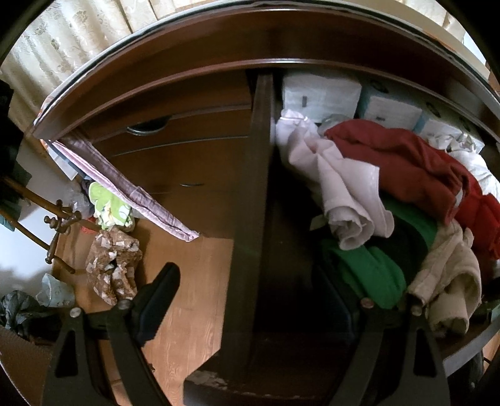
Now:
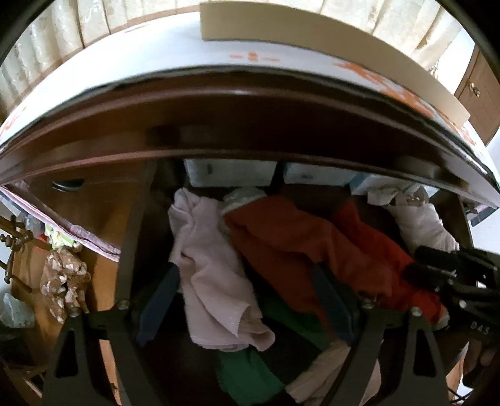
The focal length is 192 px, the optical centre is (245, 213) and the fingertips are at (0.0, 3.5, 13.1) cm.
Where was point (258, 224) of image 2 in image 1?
[359, 128]
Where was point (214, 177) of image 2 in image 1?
[307, 110]
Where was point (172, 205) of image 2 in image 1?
[282, 117]
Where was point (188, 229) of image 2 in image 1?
[304, 129]
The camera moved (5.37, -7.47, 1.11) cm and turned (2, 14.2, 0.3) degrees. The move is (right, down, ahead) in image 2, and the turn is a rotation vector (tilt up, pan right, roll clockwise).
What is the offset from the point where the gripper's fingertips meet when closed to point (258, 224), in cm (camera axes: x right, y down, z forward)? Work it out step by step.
Match in image 1: (359, 128)
Lens distortion: too large to triangulate
Estimated depth ~ 14.8 cm
Right of the camera = (x - centre x) * depth / focal length = (258 - 245) * 14.8 / 192 = 1.0 cm
Down from the camera = (y - centre y) * depth / focal length = (224 - 213) * 14.8 / 192 = 0.8 cm
From the fingertips = (right, down, depth) - fingertips = (1.0, 0.8, 14.8) - (0.0, 3.5, 13.1) = (1.0, -2.7, 1.7) cm
Between the fingers? no
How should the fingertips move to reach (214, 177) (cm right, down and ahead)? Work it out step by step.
Match in image 1: (307, 110)
Lens distortion: too large to triangulate
Estimated depth ~ 19.4 cm
Right of the camera ~ -3.3 cm
Down from the camera ~ -3.8 cm
From the fingertips = (right, down, depth) - fingertips = (-3.3, -3.8, 19.4) - (0.0, 3.5, 13.1) = (-3.3, -7.3, 6.3) cm
Between the fingers? no
